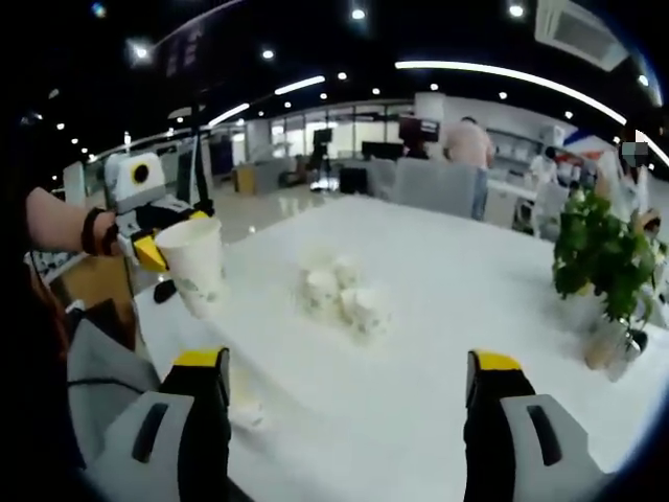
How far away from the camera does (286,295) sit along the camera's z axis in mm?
481

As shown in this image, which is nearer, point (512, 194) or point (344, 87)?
point (512, 194)

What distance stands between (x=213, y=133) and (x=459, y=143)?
19.788 ft

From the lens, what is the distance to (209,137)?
4677 mm

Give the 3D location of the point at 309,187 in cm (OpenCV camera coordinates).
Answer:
(-88.7, -167.9, 534.7)

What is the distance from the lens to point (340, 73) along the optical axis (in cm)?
328.6

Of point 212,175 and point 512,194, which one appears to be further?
point 212,175

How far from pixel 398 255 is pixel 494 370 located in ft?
1.884

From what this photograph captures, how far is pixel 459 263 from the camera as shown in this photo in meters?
0.597

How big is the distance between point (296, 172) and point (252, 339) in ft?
18.319

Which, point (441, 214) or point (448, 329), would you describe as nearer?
point (448, 329)

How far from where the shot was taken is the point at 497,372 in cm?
7.1

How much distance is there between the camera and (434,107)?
3929 millimetres

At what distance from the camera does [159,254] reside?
141mm

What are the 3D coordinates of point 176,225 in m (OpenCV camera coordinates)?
(-0.175, -0.030, 0.180)

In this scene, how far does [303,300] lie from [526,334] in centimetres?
49.3

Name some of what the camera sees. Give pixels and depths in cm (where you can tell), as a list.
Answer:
- long white table (419, 344): 35.0 cm
- potted green plant (601, 251)

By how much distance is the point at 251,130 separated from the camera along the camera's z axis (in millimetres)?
5151
